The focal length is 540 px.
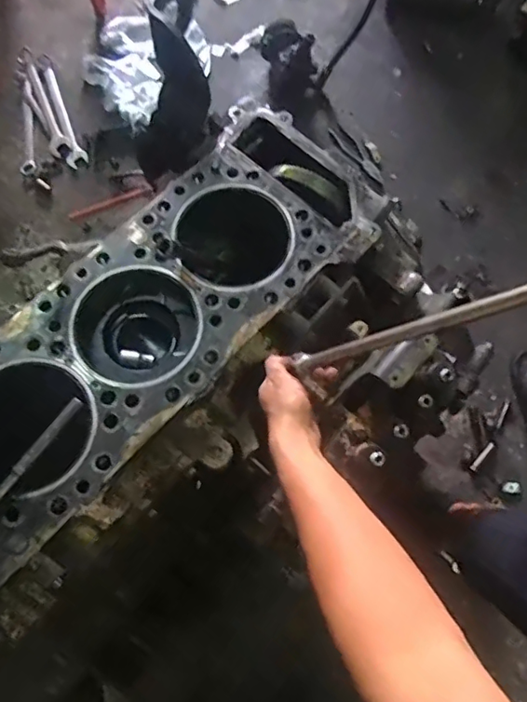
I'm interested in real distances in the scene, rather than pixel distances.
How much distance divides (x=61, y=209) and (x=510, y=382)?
4.172ft

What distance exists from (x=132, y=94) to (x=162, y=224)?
1056mm

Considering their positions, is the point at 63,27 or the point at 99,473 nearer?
the point at 99,473

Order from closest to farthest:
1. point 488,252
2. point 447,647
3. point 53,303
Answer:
1. point 447,647
2. point 53,303
3. point 488,252

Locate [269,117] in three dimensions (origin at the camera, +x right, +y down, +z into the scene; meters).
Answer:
(0.008, -0.311, 0.722)

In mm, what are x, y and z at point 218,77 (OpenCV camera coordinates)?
(-131, -793, 1571)

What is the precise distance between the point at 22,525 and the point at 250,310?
32.8cm

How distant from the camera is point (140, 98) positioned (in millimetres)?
1517

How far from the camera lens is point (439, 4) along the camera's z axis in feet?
4.930

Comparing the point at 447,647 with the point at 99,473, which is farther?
the point at 99,473

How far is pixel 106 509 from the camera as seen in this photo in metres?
0.554

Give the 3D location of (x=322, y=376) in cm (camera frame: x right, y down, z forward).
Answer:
(6.8, 3.0, 62.4)

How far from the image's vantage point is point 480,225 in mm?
1459

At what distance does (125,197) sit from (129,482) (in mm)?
1097

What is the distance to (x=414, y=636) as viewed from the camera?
33.3cm

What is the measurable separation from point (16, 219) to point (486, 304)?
4.565 feet

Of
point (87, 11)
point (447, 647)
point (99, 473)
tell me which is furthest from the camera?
point (87, 11)

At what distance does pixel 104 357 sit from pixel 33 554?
22.7cm

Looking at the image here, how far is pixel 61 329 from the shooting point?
2.017 feet

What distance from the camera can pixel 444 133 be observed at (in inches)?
67.84

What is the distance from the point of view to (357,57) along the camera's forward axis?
5.156ft

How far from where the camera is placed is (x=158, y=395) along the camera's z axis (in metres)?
0.594

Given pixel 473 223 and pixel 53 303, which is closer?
pixel 53 303
